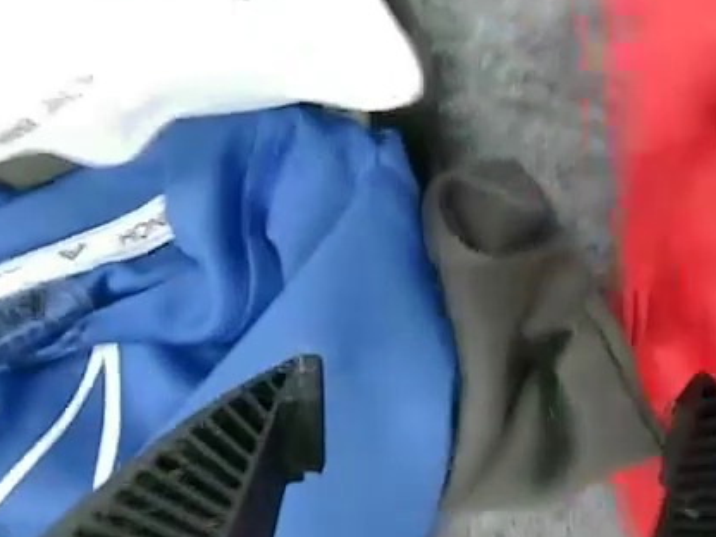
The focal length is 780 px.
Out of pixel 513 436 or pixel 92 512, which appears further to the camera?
pixel 513 436

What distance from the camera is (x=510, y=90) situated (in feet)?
0.55

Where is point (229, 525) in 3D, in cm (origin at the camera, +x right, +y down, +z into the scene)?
(-1.4, 2.9, 8.9)

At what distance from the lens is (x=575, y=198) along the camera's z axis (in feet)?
0.58

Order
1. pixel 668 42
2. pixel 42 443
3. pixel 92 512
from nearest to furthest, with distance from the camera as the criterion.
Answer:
1. pixel 92 512
2. pixel 668 42
3. pixel 42 443

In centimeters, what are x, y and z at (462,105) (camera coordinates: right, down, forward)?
(2.3, -3.6, 17.0)

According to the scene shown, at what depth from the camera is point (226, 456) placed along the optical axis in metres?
0.10

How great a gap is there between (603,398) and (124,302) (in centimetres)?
10.8

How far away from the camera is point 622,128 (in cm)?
17.0

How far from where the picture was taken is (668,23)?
16.1 centimetres

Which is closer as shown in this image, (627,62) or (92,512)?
(92,512)

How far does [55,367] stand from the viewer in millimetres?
185

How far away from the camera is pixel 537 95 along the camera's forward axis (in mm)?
169

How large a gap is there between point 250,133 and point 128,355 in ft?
0.20

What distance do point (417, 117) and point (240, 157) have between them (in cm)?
4.0

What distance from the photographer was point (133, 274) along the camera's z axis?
7.00 inches

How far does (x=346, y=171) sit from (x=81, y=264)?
0.208 feet
